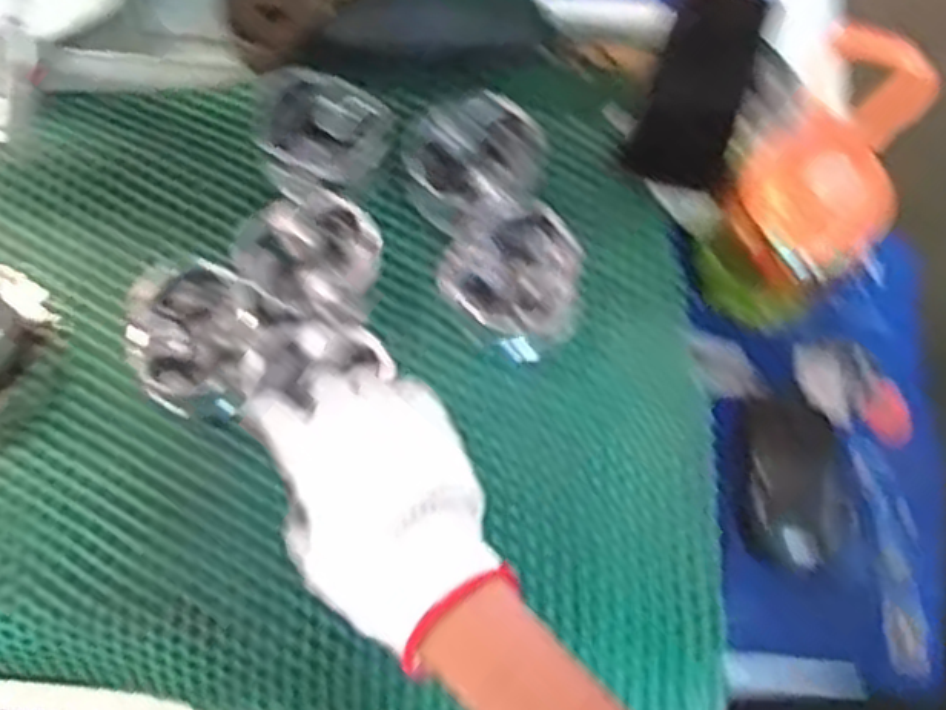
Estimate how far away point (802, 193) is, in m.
0.595
